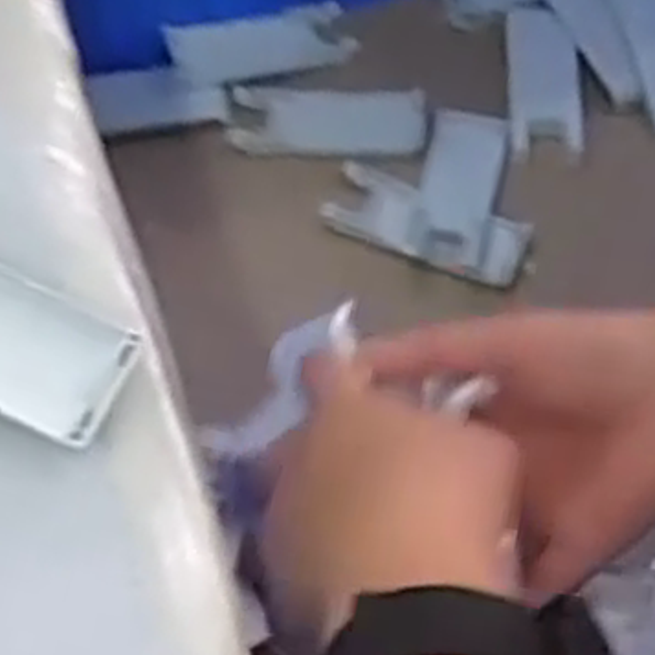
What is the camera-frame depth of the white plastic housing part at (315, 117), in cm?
79.7
